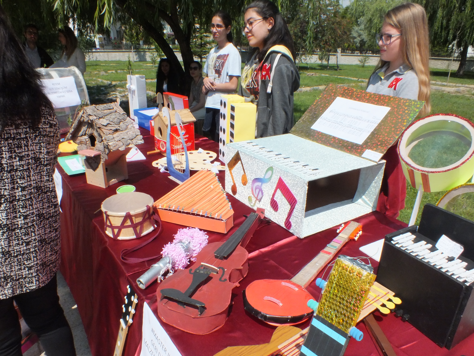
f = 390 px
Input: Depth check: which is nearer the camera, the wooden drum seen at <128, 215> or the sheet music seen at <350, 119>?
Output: wooden drum
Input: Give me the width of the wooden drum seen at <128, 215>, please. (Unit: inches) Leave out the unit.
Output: 6
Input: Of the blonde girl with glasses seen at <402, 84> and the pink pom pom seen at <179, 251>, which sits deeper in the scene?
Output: blonde girl with glasses
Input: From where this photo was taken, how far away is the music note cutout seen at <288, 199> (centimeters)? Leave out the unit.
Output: 119
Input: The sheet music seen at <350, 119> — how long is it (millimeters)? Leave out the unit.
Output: 276
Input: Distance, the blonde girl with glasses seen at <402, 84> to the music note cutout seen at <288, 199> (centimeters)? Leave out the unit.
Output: 77
